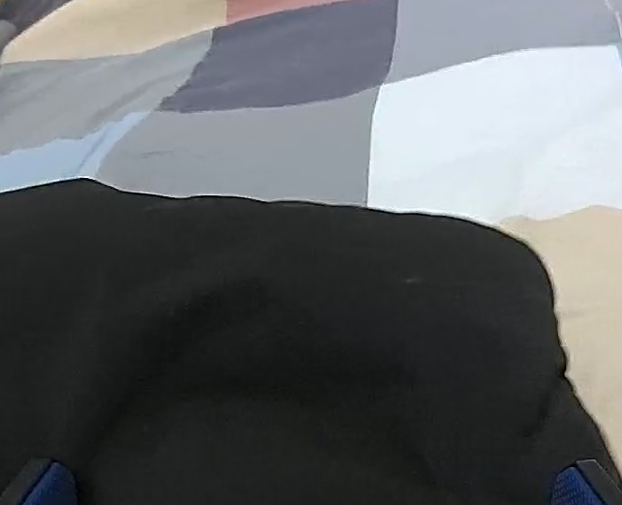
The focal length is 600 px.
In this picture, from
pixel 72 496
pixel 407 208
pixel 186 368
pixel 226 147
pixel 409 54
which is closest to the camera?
pixel 72 496

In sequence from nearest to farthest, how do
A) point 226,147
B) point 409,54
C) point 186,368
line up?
1. point 186,368
2. point 226,147
3. point 409,54

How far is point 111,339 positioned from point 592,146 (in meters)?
0.310

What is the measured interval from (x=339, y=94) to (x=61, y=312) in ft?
1.132

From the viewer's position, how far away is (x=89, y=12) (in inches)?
23.41

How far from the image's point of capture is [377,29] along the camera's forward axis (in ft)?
1.596

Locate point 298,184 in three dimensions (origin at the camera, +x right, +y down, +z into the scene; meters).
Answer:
(-0.008, -0.042, 0.365)

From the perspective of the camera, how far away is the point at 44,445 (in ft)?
0.368

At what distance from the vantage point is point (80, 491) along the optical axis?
107mm

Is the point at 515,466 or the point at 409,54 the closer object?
the point at 515,466

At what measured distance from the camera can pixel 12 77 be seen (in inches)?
22.32

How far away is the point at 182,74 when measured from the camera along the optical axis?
0.515 m

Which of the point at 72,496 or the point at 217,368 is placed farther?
the point at 217,368

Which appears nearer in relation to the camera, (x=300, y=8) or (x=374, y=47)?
(x=374, y=47)

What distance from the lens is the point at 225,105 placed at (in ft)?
1.489

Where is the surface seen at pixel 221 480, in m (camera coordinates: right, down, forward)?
(-0.018, 0.044, 0.109)

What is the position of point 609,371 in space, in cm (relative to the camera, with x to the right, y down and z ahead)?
(12.9, 5.0, 22.9)

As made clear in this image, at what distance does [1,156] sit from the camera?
1.567 feet

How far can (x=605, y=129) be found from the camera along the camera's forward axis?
33.7 centimetres

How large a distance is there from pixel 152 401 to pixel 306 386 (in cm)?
3.3

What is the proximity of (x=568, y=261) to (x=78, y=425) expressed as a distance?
0.245 metres

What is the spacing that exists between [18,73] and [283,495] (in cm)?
61.0

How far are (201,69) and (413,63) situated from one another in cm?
19.2
